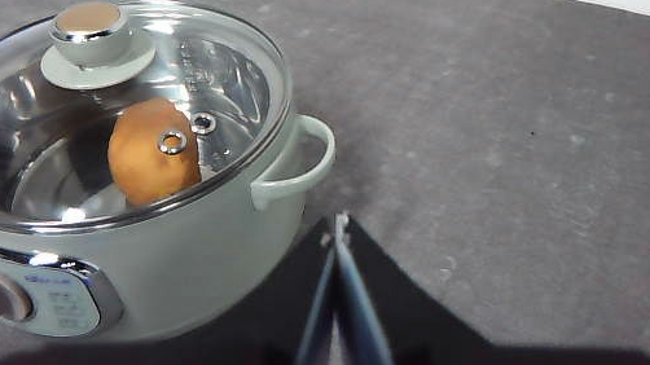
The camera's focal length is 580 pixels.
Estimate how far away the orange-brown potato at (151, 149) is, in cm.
38.9
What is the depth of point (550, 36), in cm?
69.6
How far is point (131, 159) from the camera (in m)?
0.40
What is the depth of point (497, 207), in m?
0.49
